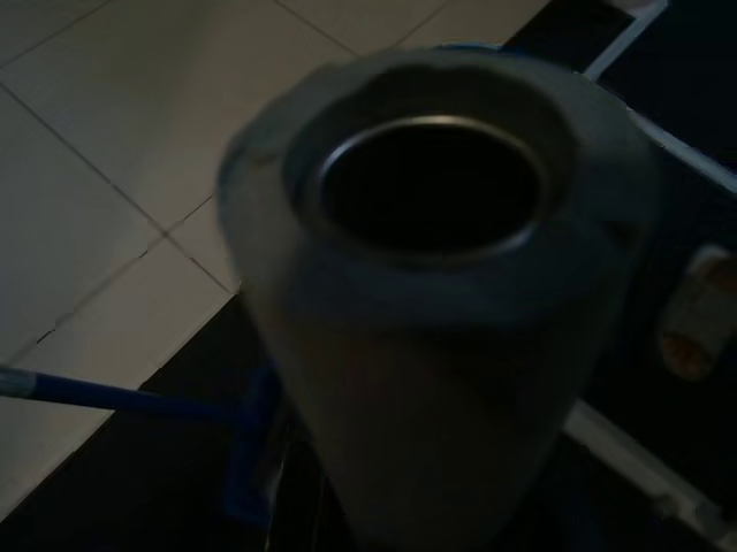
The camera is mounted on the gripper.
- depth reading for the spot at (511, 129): 59 mm
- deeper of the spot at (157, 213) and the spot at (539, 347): the spot at (157, 213)
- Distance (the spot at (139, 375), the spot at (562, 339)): 784 mm
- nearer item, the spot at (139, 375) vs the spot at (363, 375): the spot at (363, 375)
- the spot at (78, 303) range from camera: 759 mm
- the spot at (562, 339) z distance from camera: 50 mm
